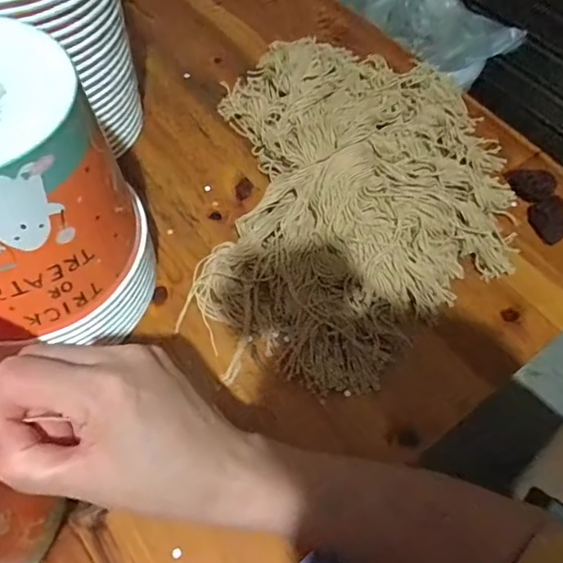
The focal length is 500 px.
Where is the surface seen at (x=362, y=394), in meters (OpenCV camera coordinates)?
(0.062, 0.086, 0.381)

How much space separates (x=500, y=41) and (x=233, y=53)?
0.760 metres

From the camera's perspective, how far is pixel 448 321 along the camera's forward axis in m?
0.420

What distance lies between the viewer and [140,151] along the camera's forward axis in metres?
0.493

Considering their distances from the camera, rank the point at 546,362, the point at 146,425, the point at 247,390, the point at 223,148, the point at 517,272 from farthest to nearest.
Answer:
the point at 546,362 → the point at 223,148 → the point at 517,272 → the point at 247,390 → the point at 146,425

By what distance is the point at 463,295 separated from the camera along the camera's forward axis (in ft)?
1.419

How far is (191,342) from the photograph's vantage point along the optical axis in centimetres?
39.6

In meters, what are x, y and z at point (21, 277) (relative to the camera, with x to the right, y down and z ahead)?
(-0.149, -0.002, 0.287)

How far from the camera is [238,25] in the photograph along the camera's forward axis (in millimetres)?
615

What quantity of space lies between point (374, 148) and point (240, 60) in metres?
0.236

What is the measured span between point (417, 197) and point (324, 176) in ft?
0.263

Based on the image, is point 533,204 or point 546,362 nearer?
point 533,204

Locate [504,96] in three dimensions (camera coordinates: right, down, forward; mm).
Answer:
(593, -491, 1333)

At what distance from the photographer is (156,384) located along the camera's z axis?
23.1cm

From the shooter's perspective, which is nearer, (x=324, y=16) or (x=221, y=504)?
(x=221, y=504)

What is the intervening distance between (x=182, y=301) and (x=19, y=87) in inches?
7.76

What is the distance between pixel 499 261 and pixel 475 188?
68 millimetres

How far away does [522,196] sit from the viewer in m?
0.481

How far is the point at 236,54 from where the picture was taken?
0.582 meters

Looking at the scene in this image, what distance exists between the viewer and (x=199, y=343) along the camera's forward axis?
1.300 ft

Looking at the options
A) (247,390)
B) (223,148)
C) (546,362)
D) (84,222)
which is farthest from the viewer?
(546,362)

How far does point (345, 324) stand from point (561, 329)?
0.609 feet

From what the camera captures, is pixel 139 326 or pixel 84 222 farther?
pixel 139 326
